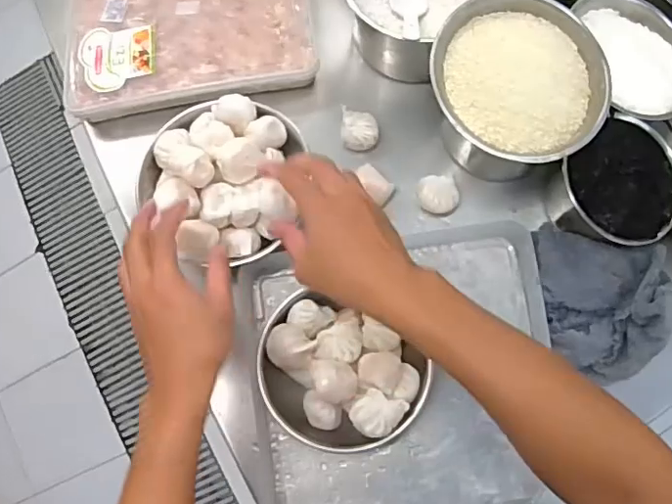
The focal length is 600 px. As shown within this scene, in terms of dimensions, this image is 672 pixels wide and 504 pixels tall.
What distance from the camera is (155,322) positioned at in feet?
1.399

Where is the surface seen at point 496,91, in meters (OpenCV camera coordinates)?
(0.147, -0.146, 0.520)

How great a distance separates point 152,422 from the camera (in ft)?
1.333

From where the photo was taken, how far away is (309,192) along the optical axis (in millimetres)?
462

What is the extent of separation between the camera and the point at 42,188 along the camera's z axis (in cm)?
141.7

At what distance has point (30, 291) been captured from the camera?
136.5 centimetres

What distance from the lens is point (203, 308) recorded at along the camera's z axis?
437mm

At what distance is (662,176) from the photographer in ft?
1.729

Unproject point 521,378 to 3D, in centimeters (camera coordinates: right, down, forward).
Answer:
(12.4, 8.1, 38.0)

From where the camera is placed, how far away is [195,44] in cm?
63.4

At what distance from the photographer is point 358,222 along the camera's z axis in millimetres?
444

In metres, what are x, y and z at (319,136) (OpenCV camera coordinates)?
(-0.017, -0.126, 0.646)

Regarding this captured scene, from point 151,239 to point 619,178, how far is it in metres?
0.427
